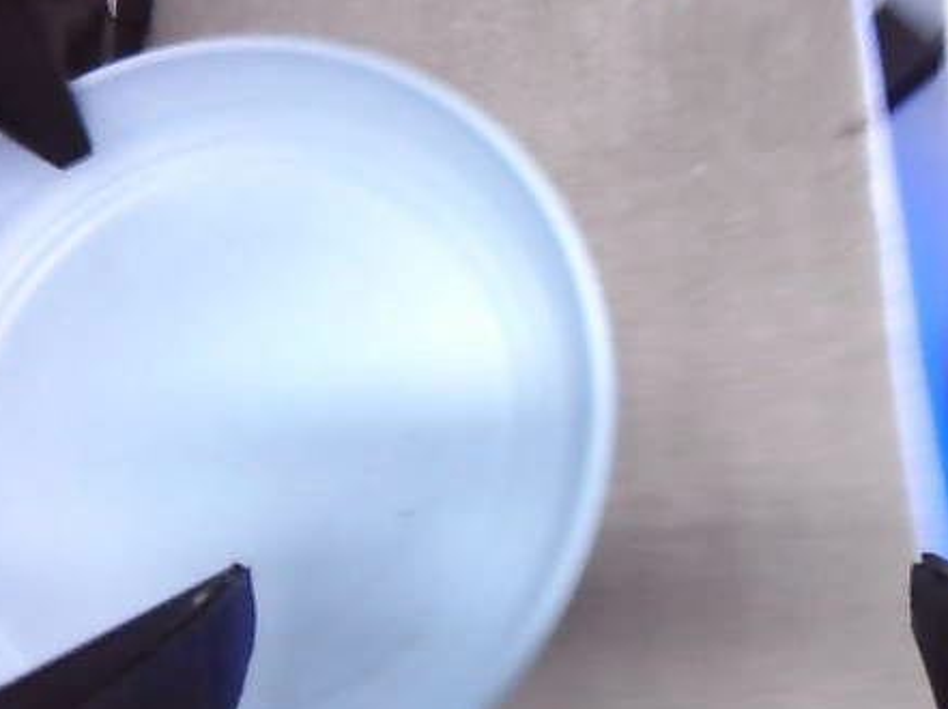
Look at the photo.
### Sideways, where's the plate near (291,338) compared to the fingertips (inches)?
2.6 inches left

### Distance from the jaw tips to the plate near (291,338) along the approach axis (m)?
0.098 metres

